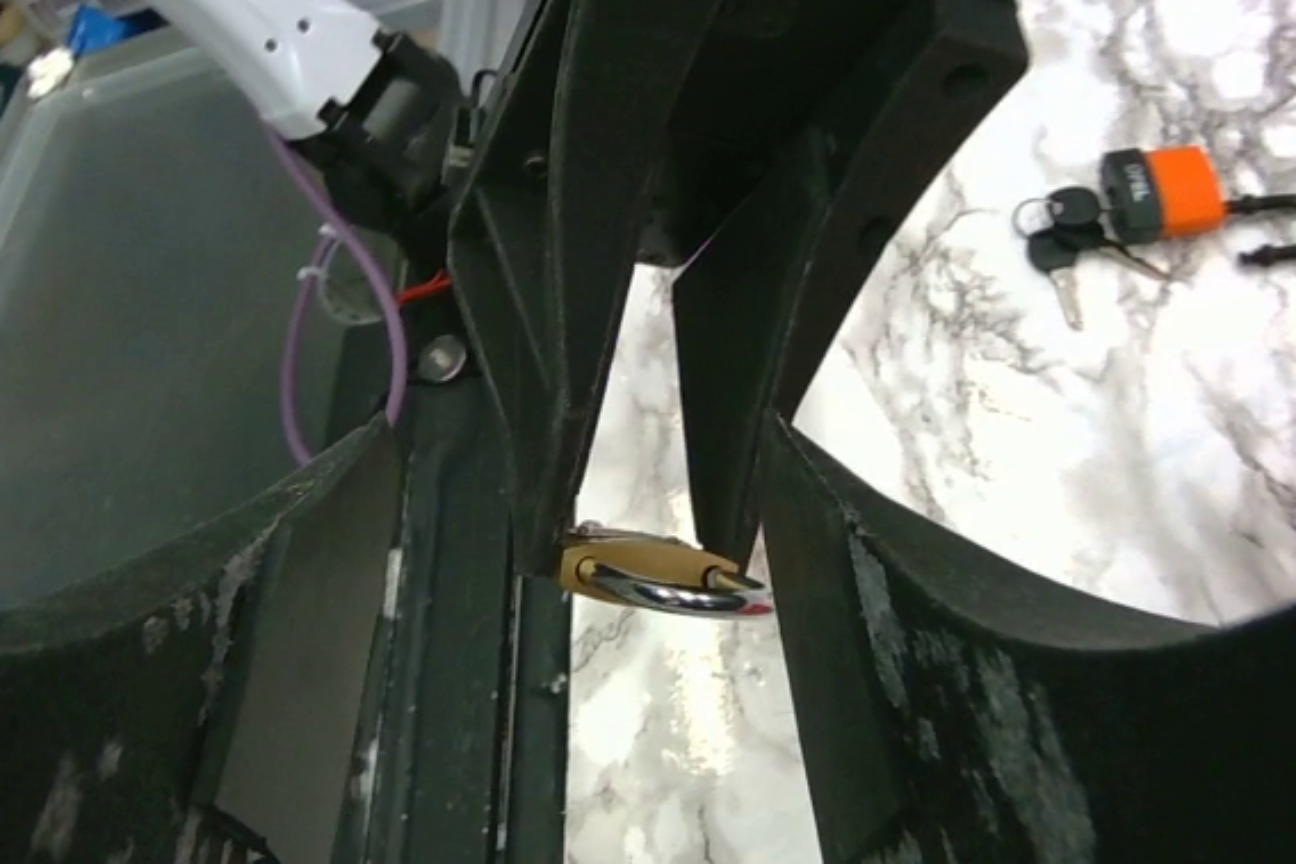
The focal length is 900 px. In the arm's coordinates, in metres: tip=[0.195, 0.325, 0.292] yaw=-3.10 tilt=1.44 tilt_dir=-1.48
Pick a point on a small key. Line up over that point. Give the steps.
Small key: pixel (1050, 254)
Where the gripper would land: (808, 706)
Error right in the picture ≈ 0.141 m
Error up in the picture ≈ 0.192 m
Picture right, in the arm's axes = (cos(yaw), sin(yaw)) = (cos(-3.10), sin(-3.10)) = (-0.999, -0.042)
Picture up, in the arm's axes = (-sin(yaw), cos(yaw)) = (0.042, -0.999)
Move = error right · picture right + error up · picture up = 0.141 · (-0.999, -0.042) + 0.192 · (0.042, -0.999) = (-0.133, -0.198) m
Goal = tip + move = (0.195, 0.325) + (-0.133, -0.198) = (0.062, 0.127) m
Distance to move = √((-0.133)² + (-0.198)²) = 0.239 m
Lined up already (within 0.02 m)? 0.239 ≥ 0.02, so no
